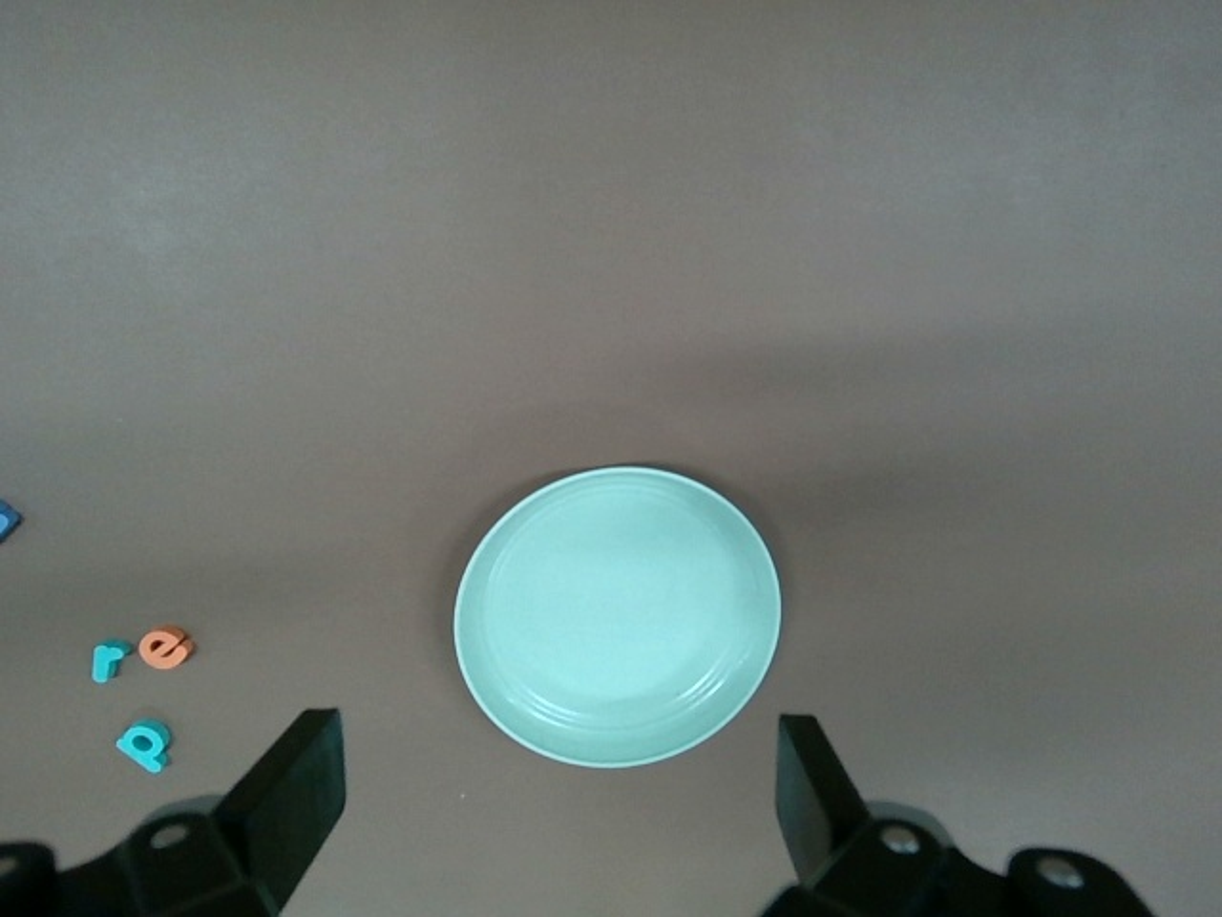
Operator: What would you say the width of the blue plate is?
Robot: I'd say 199 mm.
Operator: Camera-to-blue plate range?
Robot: Close to 468 mm.
